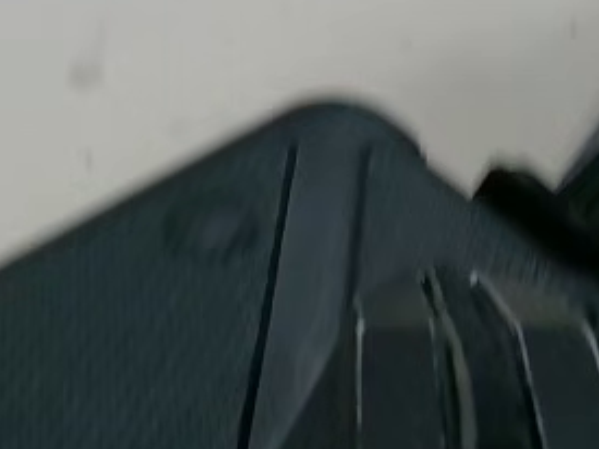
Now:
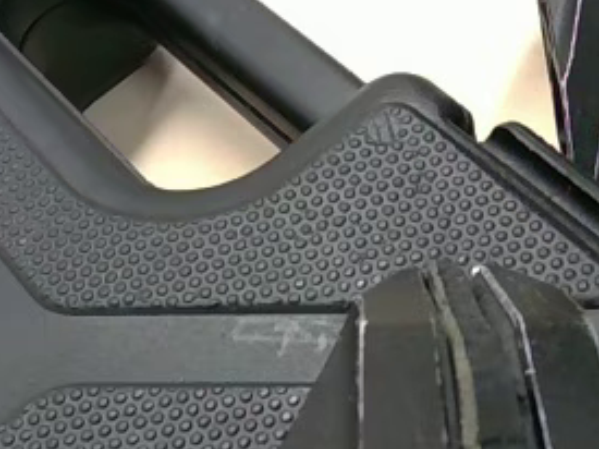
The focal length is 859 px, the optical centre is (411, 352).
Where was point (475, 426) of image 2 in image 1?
moved
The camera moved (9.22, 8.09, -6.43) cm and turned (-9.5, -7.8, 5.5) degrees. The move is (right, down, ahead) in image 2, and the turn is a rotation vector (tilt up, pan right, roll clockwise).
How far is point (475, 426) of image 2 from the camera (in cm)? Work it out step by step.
In image 1: it moved, so can't triangulate
Depth by eye ≈ 6.5 cm
